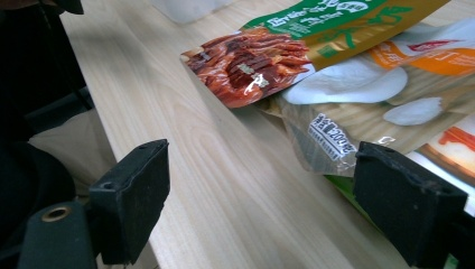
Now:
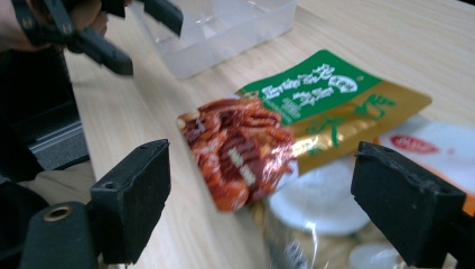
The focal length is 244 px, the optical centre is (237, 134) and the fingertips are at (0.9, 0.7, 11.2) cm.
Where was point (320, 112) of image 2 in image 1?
[331, 27]
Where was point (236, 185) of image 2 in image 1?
[249, 89]
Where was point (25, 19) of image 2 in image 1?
out of view
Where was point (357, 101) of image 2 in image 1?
[370, 15]
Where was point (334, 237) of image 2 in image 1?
[363, 104]
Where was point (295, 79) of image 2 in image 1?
[300, 10]
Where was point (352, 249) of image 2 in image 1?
[385, 111]
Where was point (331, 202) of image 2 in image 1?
[354, 84]
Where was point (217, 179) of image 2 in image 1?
[227, 89]
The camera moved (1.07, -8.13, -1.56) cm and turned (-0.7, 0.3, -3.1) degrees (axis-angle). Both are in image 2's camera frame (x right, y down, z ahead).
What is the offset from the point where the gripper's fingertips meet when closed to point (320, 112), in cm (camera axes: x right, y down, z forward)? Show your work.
Same point in image 1: (331, 27)
Lens distortion: small
Without the rotation = (331, 27) rotated by (0.7, -0.3, 3.1) degrees = (336, 29)
Disparity in y = 29 - 112 = -83 px
Pixels from centre = 29 - 134 = -105 px
Depth = (focal length * move down - pixels from centre * move ahead) / disparity = (244 * (-8.13) - (-105) * (-1.56)) / (-83) = (-1983.72 - 163.8) / (-83) = -2147.52 / (-83) = 25.9 cm
Right of the camera = (x - centre x) * depth / focal length = (320 - 237) * 25.9 / 244 = 8.8 cm
Down from the camera = (y - centre y) * depth / focal length = (112 - 134) * 25.9 / 244 = -2.3 cm
Offset = (right, down, depth) - fingertips = (8.8, -2.3, 25.9) - (0.9, 0.7, 11.2) = (7.9, -3.0, 14.7) cm
Is that point where the fingertips would close? no
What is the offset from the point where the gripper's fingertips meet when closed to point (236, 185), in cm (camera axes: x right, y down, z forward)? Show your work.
Same point in image 1: (249, 89)
Lens distortion: small
Without the rotation = (249, 89) rotated by (0.7, -0.3, 3.1) degrees = (250, 87)
Disparity in y = 87 - 185 = -98 px
Pixels from centre = 87 - 134 = -47 px
Depth = (focal length * move down - pixels from centre * move ahead) / disparity = (244 * (-8.13) - (-47) * (-1.56)) / (-98) = (-1983.72 - 73.32) / (-98) = -2057.04 / (-98) = 21.0 cm
Right of the camera = (x - centre x) * depth / focal length = (236 - 237) * 21.0 / 244 = -0.1 cm
Down from the camera = (y - centre y) * depth / focal length = (185 - 134) * 21.0 / 244 = 4.4 cm
Offset = (right, down, depth) - fingertips = (-0.1, 4.4, 21.0) - (0.9, 0.7, 11.2) = (-1.0, 3.7, 9.8) cm
Is that point where the fingertips would close? no
